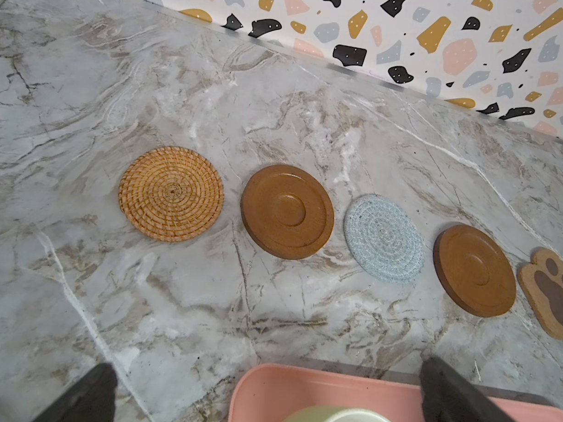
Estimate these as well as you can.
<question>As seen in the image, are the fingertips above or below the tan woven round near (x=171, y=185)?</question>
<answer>The fingertips appear below the tan woven round near (x=171, y=185) in the image.</answer>
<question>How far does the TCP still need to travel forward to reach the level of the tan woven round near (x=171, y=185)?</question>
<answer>24.7 centimeters along the approach axis.</answer>
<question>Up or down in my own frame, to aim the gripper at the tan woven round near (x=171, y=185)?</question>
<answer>Go down.</answer>
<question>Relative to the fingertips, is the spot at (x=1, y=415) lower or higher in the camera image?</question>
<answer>In the camera image, the spot at (x=1, y=415) appears lower than the fingertips.</answer>
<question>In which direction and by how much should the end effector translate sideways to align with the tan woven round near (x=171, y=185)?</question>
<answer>About 9.8 centimeters to the left.</answer>
